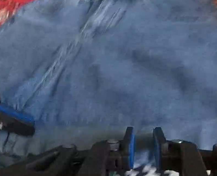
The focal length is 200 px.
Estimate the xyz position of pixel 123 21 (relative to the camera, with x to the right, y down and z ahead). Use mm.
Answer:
(21, -100, 290)

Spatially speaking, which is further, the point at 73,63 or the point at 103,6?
the point at 103,6

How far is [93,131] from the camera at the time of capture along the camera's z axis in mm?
195

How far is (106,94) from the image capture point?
0.713ft

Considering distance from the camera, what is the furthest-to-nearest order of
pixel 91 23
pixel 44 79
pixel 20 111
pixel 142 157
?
pixel 91 23 > pixel 44 79 > pixel 20 111 > pixel 142 157

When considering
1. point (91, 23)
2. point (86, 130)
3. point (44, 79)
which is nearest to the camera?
point (86, 130)

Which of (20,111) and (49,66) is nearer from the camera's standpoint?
(20,111)

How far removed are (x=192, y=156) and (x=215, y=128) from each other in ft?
0.343

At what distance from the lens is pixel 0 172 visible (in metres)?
0.065

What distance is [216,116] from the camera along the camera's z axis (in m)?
0.170

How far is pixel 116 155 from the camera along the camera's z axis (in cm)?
9.4

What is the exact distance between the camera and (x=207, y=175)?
0.201 ft

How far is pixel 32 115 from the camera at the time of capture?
22.4 cm

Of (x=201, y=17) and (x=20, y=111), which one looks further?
(x=201, y=17)

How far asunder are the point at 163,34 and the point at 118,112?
12.5 cm

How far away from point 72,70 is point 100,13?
11.9cm

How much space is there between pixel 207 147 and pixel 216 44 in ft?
0.445

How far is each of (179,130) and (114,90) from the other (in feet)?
0.269

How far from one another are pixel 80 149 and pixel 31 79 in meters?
0.121

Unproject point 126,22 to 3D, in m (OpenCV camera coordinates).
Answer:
(0.025, -0.097, 0.288)

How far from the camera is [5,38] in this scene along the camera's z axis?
365 mm

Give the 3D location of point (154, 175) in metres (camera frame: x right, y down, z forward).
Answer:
(0.038, 0.077, 0.162)

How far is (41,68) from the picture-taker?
10.64 inches
